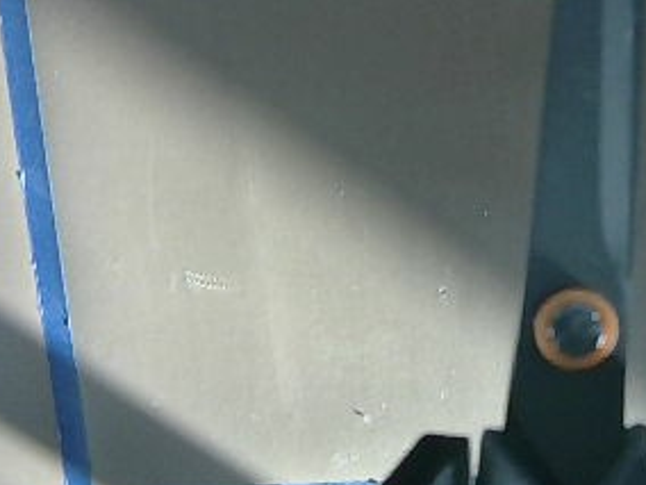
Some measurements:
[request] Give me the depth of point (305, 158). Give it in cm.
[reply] 36.0
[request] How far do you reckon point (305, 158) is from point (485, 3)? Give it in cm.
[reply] 7.9
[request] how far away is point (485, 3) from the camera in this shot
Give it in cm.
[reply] 33.8
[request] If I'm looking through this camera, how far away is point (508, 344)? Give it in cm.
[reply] 36.1
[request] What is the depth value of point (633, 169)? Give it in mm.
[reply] 136
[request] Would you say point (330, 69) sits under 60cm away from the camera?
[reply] Yes.
